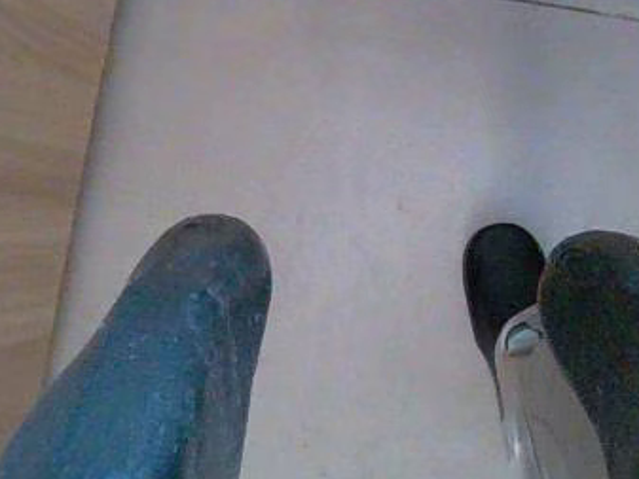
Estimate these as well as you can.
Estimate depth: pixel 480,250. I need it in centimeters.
63.4 centimeters
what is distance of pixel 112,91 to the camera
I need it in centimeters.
69.0 centimeters
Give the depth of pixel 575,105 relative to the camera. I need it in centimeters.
63.5 centimeters
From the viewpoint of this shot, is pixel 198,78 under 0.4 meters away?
No
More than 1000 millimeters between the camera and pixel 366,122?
No
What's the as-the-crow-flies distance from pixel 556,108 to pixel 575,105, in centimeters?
1.6 centimeters
